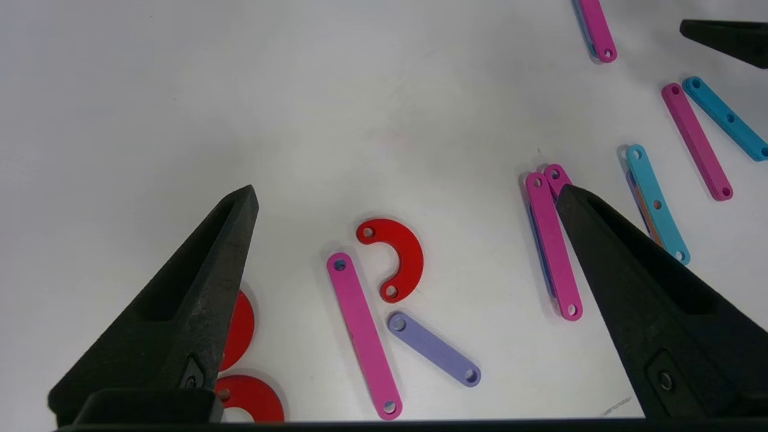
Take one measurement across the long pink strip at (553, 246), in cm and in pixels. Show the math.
Physical size ≈ 13.0 cm
Endpoints: (533, 172), (573, 320)
Apparent size = √((573 - 533)² + (320 - 172)²) = 153 px
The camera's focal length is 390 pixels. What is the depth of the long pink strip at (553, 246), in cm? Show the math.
Distance from the camera = focal length × physical size / apparent size = 390 × 13.0 / 153 = 33.1 cm
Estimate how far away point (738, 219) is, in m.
0.380
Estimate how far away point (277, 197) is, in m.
0.309
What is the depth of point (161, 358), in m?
0.068
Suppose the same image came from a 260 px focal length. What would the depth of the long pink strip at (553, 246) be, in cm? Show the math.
Distance from the camera = focal length × physical size / apparent size = 260 × 13.0 / 153 = 22.1 cm
